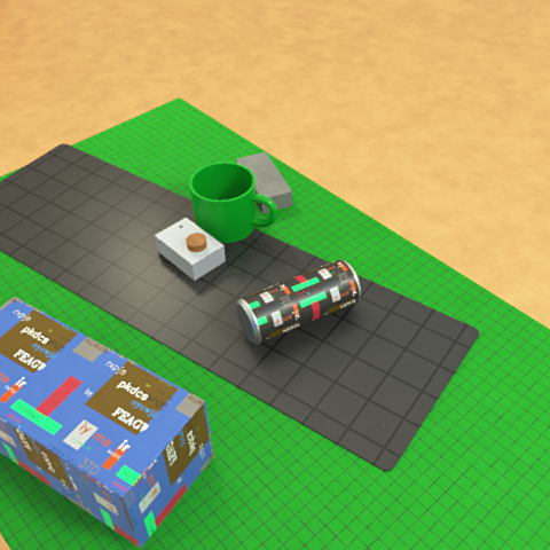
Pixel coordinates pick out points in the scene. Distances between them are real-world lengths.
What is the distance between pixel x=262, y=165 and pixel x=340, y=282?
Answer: About 11 inches
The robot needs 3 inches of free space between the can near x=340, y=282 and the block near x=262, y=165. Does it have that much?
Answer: Yes
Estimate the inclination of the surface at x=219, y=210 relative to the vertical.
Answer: About 1 degree
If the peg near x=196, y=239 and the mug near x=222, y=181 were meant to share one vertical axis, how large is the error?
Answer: About 3 inches
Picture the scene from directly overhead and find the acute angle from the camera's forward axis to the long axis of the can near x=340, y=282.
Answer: About 63 degrees
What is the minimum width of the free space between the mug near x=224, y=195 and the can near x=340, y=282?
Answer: About 4 inches
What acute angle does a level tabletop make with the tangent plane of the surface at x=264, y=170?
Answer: About 0 degrees
